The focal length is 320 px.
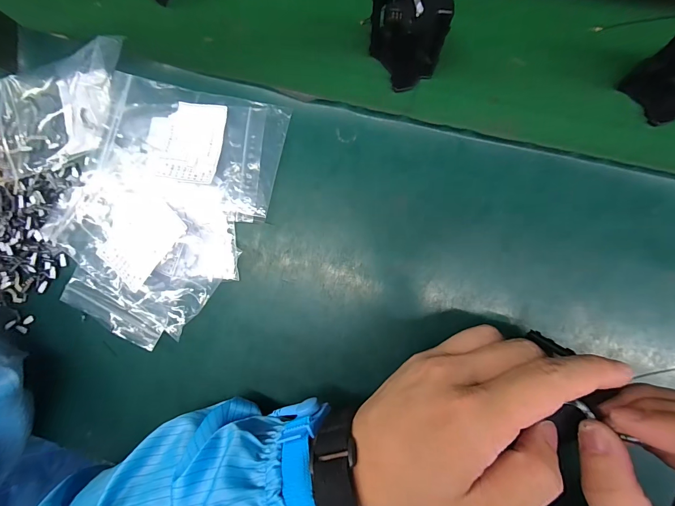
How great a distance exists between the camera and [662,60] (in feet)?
0.715

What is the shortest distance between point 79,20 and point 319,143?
33.2 cm

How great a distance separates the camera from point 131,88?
0.272 meters

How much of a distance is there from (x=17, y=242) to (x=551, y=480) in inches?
16.31

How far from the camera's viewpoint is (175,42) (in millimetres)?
290

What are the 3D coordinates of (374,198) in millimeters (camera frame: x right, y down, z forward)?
(29, -44, 259)

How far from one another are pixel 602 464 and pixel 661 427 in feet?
0.109

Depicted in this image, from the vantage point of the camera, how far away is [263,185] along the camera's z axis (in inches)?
10.32

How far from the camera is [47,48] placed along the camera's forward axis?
285 millimetres

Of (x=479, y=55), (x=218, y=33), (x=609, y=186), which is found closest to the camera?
(x=609, y=186)

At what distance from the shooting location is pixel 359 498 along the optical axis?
0.540ft

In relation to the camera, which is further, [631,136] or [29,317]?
[29,317]

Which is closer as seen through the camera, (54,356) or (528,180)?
(528,180)

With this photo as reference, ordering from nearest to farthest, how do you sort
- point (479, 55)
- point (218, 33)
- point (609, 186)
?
point (609, 186), point (479, 55), point (218, 33)

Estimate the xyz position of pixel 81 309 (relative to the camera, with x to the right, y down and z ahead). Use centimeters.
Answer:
(-21.7, 4.8, 27.4)

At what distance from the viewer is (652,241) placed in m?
0.235

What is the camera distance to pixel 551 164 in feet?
0.797

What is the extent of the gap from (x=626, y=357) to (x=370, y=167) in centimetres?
23.2

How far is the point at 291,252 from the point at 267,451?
0.139 meters

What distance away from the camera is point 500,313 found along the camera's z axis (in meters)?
0.243

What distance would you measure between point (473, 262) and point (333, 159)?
137 millimetres

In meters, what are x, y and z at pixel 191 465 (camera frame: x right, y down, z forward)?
(-0.087, 0.126, 0.192)

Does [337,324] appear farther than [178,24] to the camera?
No
